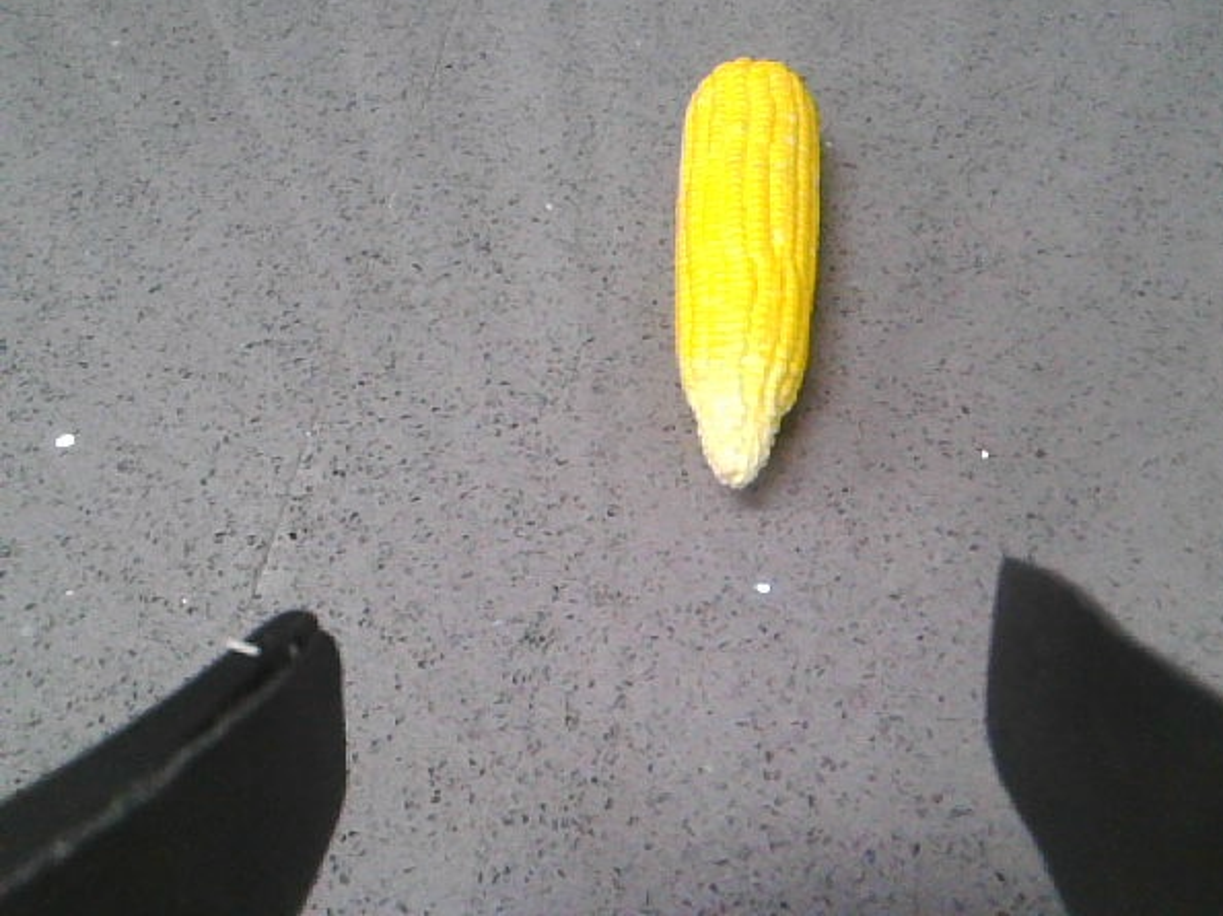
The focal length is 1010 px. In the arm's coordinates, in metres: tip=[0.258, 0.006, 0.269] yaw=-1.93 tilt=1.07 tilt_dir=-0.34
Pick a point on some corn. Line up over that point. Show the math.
Corn: pixel (748, 194)
Where the gripper would land: below the image
Offset right in the image ≈ 0.024 m
Offset up in the image ≈ 0.220 m
Image right, in the arm's axes = (cos(yaw), sin(yaw)) = (cos(-1.93), sin(-1.93)) = (-0.352, -0.936)
Image up, in the arm's axes = (-sin(yaw), cos(yaw)) = (0.936, -0.352)
Move = offset right · image right + offset up · image up = 0.024 · (-0.352, -0.936) + 0.220 · (0.936, -0.352) = (0.197, -0.100) m
Goal = tip + move = (0.258, 0.006) + (0.197, -0.100) = (0.455, -0.094) m
Distance to move = √(0.197² + (-0.100)²) = 0.221 m
Lined up already (within 0.02 m)? 0.221 ≥ 0.02, so no
